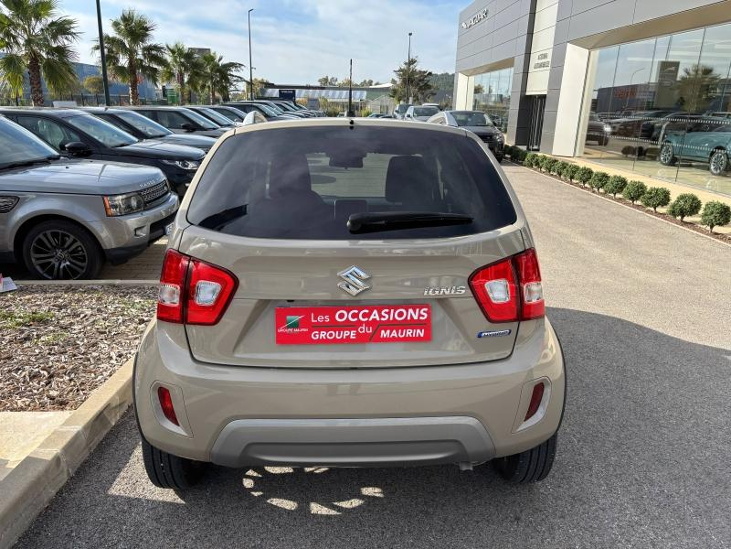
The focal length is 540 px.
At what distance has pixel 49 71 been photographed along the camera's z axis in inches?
773

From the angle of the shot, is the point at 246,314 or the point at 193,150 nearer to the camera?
the point at 246,314

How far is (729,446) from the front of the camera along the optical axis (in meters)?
3.16

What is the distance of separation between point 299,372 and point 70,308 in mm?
3496

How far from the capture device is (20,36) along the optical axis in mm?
18953

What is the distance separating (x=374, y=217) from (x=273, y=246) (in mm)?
400

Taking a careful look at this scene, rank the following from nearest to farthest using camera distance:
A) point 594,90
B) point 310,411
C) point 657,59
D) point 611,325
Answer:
point 310,411, point 611,325, point 657,59, point 594,90

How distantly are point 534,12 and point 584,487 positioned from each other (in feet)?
84.8

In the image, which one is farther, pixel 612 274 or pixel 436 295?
pixel 612 274

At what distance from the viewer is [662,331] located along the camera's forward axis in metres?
4.87

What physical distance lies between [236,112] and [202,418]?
19672 mm

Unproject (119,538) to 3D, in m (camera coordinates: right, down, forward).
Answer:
(-1.08, 1.16, 2.38)

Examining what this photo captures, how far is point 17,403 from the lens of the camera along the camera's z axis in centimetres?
331

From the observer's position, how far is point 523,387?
84.1 inches

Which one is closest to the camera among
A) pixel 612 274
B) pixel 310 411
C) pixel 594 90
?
pixel 310 411

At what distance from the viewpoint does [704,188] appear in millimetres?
12828

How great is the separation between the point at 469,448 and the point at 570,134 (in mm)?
20978

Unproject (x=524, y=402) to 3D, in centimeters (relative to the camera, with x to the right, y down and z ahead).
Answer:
(63, 51, 215)

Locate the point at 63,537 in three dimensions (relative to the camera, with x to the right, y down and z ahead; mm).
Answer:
(-1318, 1147, 2369)

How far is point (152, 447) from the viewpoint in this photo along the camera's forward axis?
243 cm

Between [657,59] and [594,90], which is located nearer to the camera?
[657,59]

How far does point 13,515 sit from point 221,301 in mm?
1371

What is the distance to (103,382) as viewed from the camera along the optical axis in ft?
11.5
